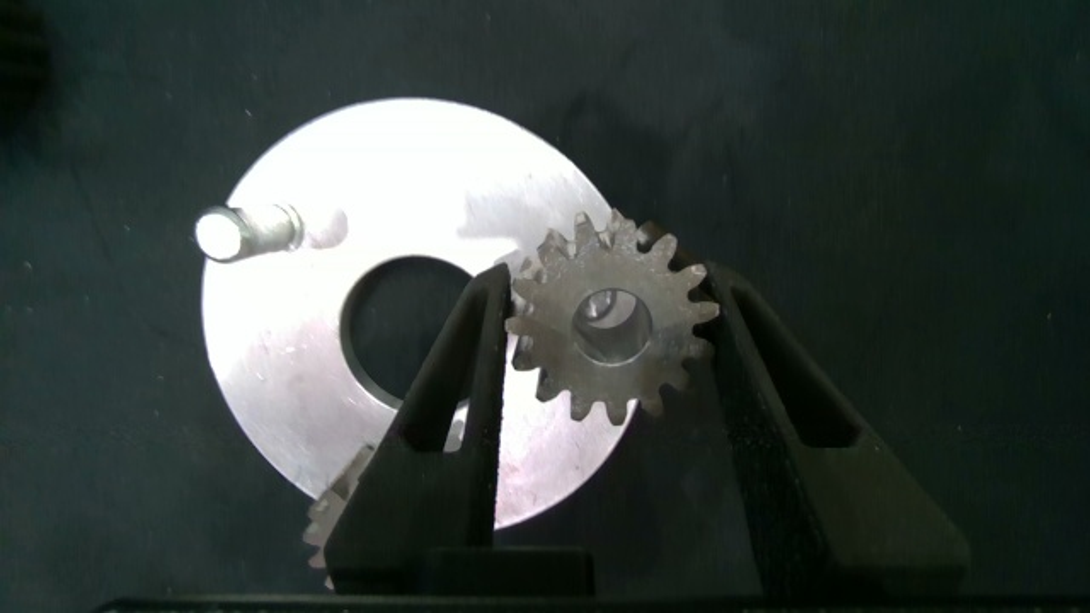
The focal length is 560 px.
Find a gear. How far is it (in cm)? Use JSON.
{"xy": [588, 358], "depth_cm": 10.6}
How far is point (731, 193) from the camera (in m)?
0.159
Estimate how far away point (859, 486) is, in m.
0.070
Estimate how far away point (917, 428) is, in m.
0.172
